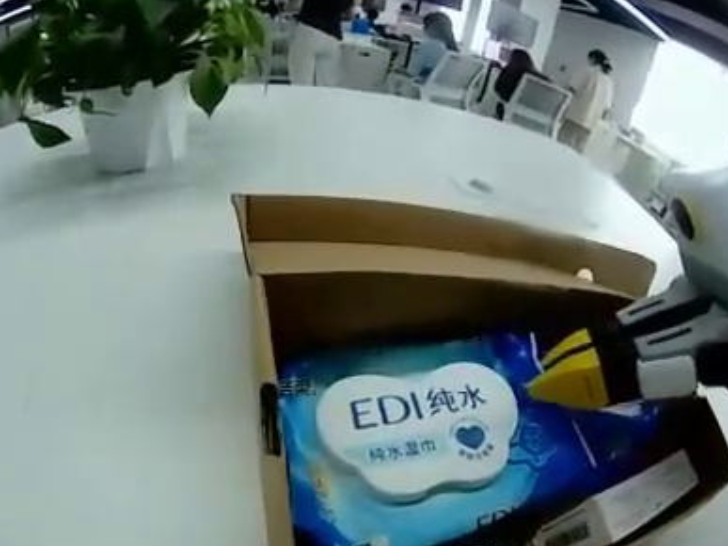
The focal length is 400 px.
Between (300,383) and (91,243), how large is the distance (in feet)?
0.901

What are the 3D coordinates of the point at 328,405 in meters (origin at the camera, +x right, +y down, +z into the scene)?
(-0.017, 0.066, 0.189)

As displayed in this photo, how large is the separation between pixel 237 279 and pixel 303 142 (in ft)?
1.149

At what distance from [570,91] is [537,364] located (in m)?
3.246

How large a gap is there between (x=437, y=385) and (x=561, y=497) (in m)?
0.096

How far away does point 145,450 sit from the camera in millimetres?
181

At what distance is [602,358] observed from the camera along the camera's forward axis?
6.79 inches

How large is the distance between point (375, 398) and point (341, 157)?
1.414 ft

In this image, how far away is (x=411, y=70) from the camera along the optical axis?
2.583 meters

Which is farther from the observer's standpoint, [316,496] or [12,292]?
[12,292]

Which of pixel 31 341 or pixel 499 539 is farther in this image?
pixel 31 341

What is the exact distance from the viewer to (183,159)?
0.491 meters

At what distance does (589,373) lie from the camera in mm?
173

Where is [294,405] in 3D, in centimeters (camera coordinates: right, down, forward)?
(-3.5, 6.6, 18.8)

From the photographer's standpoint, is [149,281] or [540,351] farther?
[149,281]

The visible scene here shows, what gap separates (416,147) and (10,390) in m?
0.651

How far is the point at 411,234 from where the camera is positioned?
358 millimetres

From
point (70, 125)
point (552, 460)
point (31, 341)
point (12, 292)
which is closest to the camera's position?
point (552, 460)

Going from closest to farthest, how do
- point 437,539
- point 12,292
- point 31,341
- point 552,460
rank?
point 437,539, point 552,460, point 31,341, point 12,292

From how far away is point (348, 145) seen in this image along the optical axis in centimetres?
60.4

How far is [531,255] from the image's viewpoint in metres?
0.401

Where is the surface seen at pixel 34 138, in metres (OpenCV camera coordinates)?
(-0.436, -0.233, 0.397)

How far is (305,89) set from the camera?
3.005 ft
